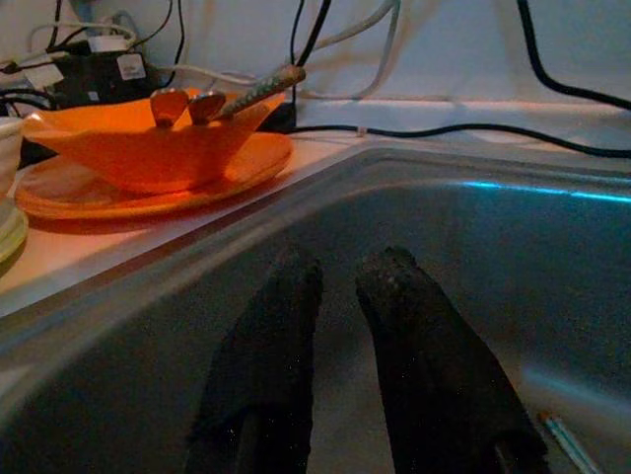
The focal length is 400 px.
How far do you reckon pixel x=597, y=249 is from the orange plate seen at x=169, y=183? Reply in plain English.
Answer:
Just about 30.2 cm.
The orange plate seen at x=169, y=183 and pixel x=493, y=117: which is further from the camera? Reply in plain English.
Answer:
Pixel x=493, y=117 is further away.
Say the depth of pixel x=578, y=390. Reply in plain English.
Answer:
Its depth is about 30.1 cm.
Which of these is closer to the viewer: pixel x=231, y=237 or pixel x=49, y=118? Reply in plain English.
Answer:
Looks like pixel x=231, y=237.
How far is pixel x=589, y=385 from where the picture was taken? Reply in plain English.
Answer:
Its depth is about 29.9 cm.
